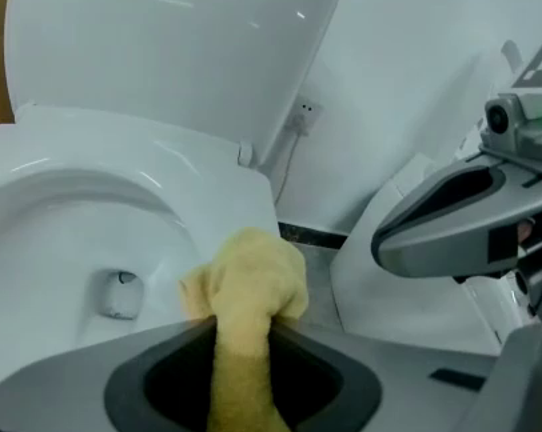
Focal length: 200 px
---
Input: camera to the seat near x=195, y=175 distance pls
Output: 18.6 cm.
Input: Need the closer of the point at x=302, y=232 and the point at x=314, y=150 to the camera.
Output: The point at x=314, y=150.
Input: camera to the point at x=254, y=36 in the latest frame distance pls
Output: 16.2 cm.
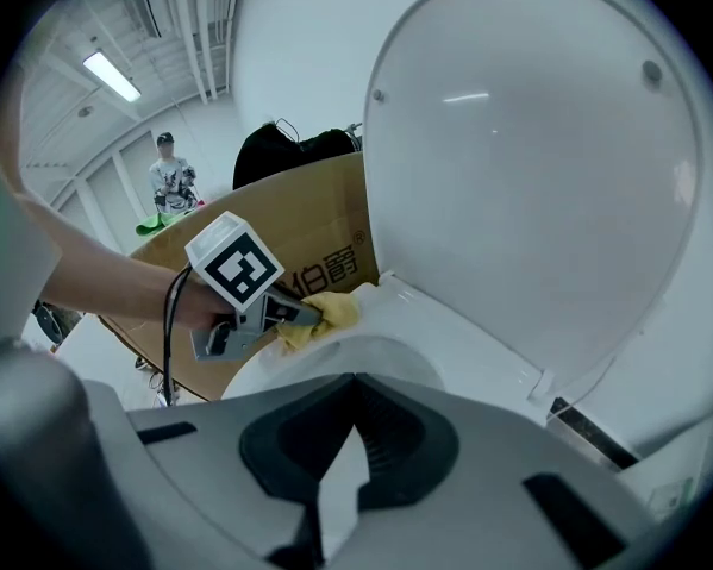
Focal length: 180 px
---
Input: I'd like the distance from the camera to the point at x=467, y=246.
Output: 18.7 cm.
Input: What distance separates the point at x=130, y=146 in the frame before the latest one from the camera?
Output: 16.8 cm.
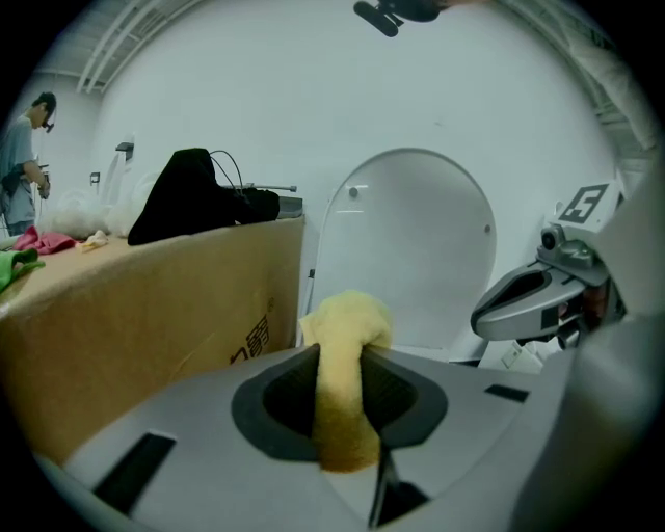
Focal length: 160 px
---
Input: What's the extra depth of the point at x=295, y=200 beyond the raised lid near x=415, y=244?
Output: 21.4 cm.
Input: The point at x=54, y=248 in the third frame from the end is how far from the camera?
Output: 17.6 cm.
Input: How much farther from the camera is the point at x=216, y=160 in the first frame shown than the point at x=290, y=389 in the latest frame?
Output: 14.3 cm.
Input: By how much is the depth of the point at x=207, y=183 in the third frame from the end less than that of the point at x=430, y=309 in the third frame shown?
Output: 9.7 cm.
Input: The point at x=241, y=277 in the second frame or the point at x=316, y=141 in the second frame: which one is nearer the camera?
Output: The point at x=241, y=277 in the second frame.
